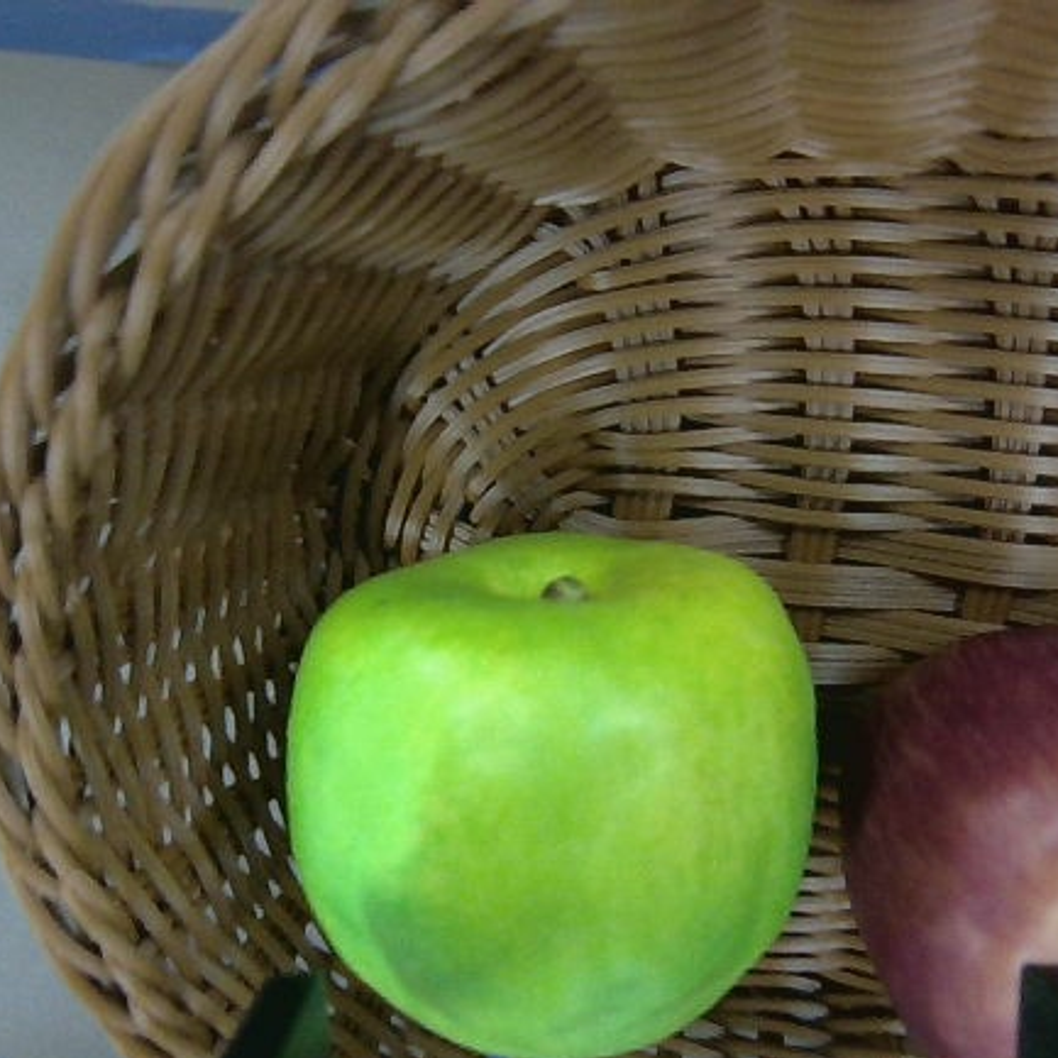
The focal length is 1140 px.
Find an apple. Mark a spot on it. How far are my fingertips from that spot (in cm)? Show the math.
Where the fingertips would meet: at (665, 995), depth ≈ 16.0 cm
Apple: at (553, 731), depth ≈ 15.5 cm
Forward = object depth − fingertip depth = 15.5 − 16.0 = -0.5 cm
Right of the fingertips ≈ -1.6 cm
Down from the fingertips ≈ -3.8 cm
Distance = √(forward² + right² + down²) = √((-0.5)² + (-1.6)² + (-3.8)²) = 4.2 cm
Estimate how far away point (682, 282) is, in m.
0.198
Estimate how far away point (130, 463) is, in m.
0.162
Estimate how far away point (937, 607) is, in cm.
21.7
